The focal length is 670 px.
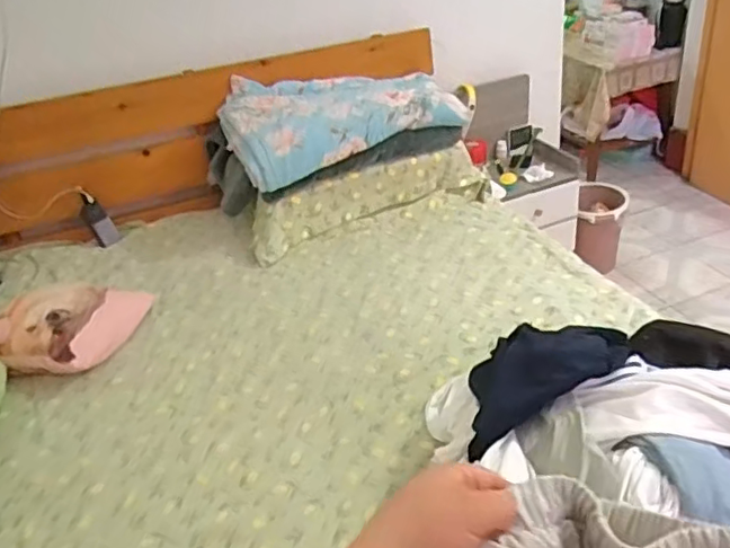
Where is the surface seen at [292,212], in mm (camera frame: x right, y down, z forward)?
(-179, -152, 1656)

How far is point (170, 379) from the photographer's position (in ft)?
4.255

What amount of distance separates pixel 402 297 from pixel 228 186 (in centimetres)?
62.6

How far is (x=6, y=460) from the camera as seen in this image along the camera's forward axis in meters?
1.171

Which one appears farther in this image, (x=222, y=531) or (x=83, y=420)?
(x=83, y=420)

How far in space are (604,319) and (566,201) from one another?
0.781 m

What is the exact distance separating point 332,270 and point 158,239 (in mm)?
504

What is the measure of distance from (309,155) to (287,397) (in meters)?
0.623

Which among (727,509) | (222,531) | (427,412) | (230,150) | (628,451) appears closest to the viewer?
(727,509)

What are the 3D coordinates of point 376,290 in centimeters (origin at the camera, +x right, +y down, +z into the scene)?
(2.7, 3.6, 146.7)

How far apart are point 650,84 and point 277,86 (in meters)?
1.566

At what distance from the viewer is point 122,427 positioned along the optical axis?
119.5 cm

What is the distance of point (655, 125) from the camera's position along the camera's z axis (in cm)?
266.4

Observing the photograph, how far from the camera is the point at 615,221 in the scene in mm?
2120

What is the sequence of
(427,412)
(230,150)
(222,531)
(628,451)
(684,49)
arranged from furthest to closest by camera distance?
(684,49), (230,150), (427,412), (222,531), (628,451)

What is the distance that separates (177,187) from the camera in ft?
6.451

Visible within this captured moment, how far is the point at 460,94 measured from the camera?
2030 mm

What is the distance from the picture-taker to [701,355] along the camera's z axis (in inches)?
42.11

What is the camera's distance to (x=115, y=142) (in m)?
1.838

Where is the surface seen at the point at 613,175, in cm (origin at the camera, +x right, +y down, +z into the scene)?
(105.3, -41.8, 277.1)

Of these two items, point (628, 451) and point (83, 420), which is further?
point (83, 420)

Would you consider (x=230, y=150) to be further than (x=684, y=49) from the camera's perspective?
No

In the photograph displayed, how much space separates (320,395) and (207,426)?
205 mm
